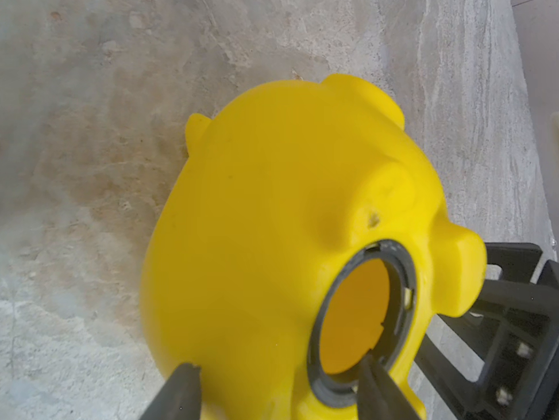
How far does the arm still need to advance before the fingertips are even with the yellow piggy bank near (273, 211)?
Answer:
1.5 centimetres.
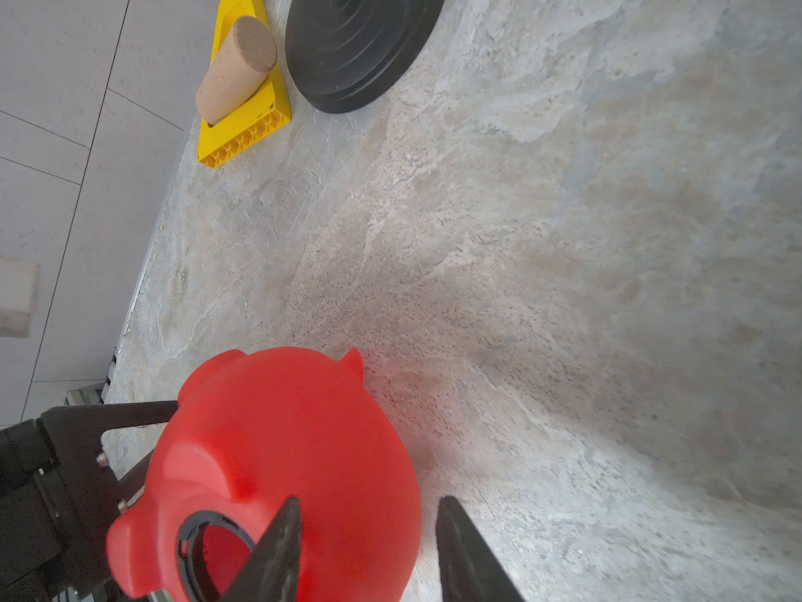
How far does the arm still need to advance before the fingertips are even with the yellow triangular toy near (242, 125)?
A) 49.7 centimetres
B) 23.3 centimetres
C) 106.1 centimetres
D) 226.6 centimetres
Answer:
B) 23.3 centimetres
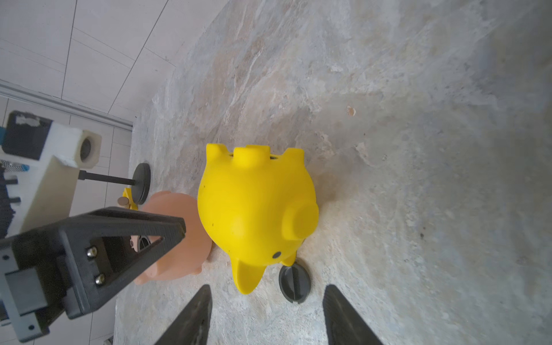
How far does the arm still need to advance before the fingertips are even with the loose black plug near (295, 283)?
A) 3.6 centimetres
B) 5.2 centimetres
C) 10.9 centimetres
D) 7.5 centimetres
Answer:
D) 7.5 centimetres
